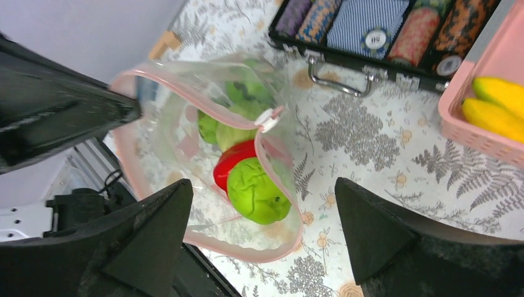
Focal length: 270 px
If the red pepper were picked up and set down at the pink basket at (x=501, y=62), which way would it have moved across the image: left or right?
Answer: right
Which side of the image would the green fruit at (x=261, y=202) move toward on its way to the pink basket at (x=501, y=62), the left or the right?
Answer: right
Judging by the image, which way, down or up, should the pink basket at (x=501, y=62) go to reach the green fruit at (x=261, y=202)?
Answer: down
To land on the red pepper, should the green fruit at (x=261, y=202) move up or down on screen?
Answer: up
